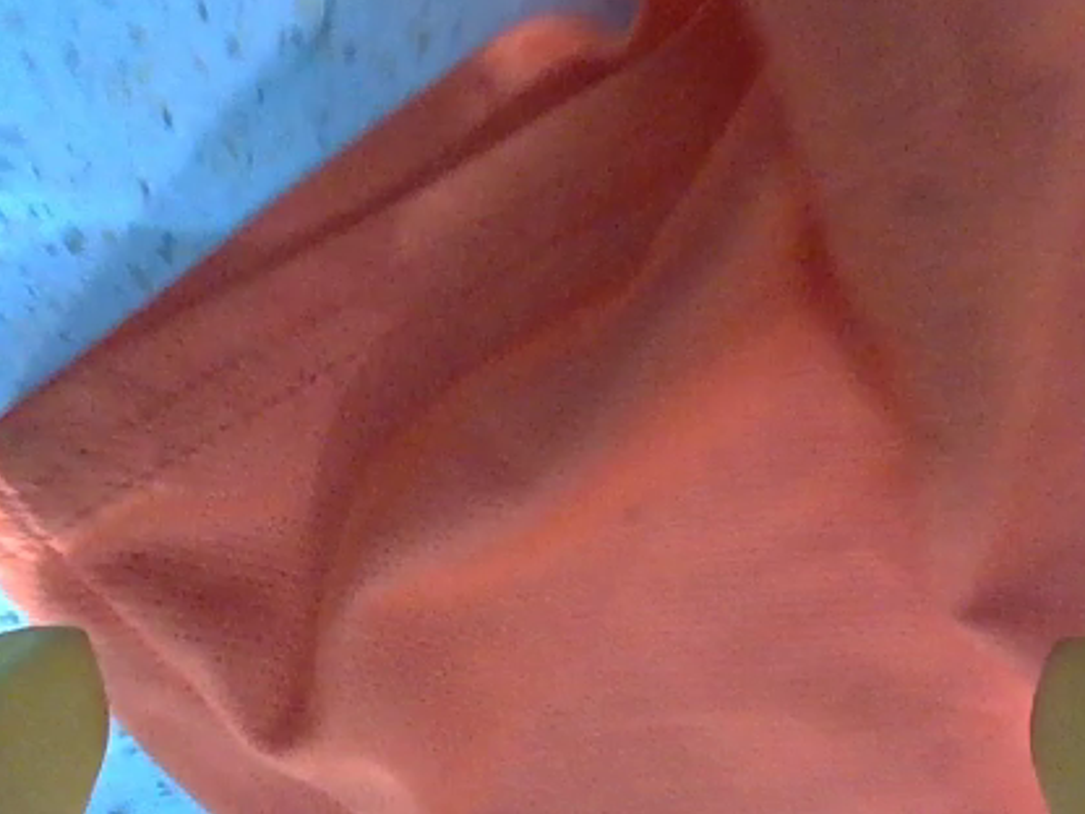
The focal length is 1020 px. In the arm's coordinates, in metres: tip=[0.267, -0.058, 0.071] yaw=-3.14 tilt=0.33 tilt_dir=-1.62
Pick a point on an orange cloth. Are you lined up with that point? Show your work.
Orange cloth: at (588, 528)
Where the gripper would land: (560, 521)
Gap right in the picture ≈ 0.004 m
Gap up in the picture ≈ -0.004 m
Picture right, in the arm's axes = (cos(yaw), sin(yaw)) = (cos(-3.14), sin(-3.14)) = (-1.000, -0.002)
Picture up, in the arm's axes = (-sin(yaw), cos(yaw)) = (0.002, -1.000)
Move = gap right · picture right + gap up · picture up = 0.004 · (-1.000, -0.002) + (-0.004) · (0.002, -1.000) = (-0.004, 0.004) m
Goal = tip + move = (0.267, -0.058) + (-0.004, 0.004) = (0.263, -0.054) m
Distance to move = √((-0.004)² + 0.004²) = 0.006 m
Lined up (within 0.02 m)? 0.006 < 0.02, so yes
